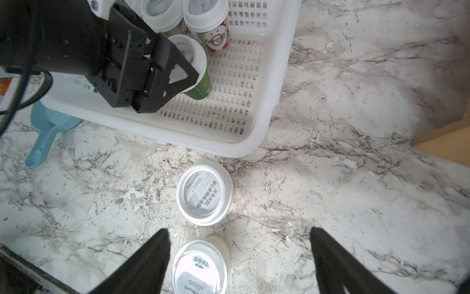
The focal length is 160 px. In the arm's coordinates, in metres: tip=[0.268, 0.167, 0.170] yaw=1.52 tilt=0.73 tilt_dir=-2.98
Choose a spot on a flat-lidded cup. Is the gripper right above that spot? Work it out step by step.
Flat-lidded cup: at (199, 267)
Where the gripper would land: (256, 209)
Offset right in the picture ≈ -0.065 m
Offset up in the picture ≈ -0.058 m
Picture right, in the arm's axes = (cos(yaw), sin(yaw)) = (cos(1.52), sin(1.52)) = (0.051, 0.999)
Picture up, in the arm's axes = (-sin(yaw), cos(yaw)) = (-0.999, 0.051)
Move = offset right × picture right + offset up × picture up = -0.065 × (0.051, 0.999) + (-0.058) × (-0.999, 0.051) = (0.055, -0.068) m
Goal = tip + move = (0.268, 0.167) + (0.055, -0.068) = (0.323, 0.099) m
Length of the move = √(0.055² + (-0.068)²) = 0.087 m
Lined up (within 0.02 m)? 0.087 ≥ 0.02, so no
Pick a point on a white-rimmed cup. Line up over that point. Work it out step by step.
White-rimmed cup: at (204, 193)
Where the gripper would land: (256, 209)
Offset right in the picture ≈ -0.060 m
Offset up in the picture ≈ 0.022 m
Picture right, in the arm's axes = (cos(yaw), sin(yaw)) = (cos(1.52), sin(1.52)) = (0.051, 0.999)
Picture up, in the arm's axes = (-sin(yaw), cos(yaw)) = (-0.999, 0.051)
Move = offset right × picture right + offset up × picture up = -0.060 × (0.051, 0.999) + 0.022 × (-0.999, 0.051) = (-0.025, -0.059) m
Goal = tip + move = (0.268, 0.167) + (-0.025, -0.059) = (0.243, 0.108) m
Length of the move = √((-0.025)² + (-0.059)²) = 0.064 m
Lined up to begin with (within 0.02 m)? 0.064 ≥ 0.02, so no
